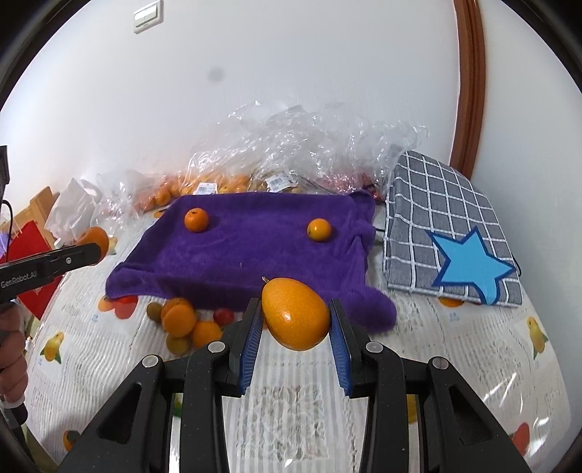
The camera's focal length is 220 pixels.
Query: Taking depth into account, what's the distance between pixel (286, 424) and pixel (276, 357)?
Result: ~0.072 m
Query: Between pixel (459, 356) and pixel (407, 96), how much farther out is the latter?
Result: Something like 0.224 m.
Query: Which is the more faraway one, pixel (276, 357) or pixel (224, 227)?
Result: I think pixel (224, 227).
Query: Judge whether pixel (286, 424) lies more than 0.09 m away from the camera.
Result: Yes.
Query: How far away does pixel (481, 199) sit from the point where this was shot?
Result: Estimated at 0.330 m.
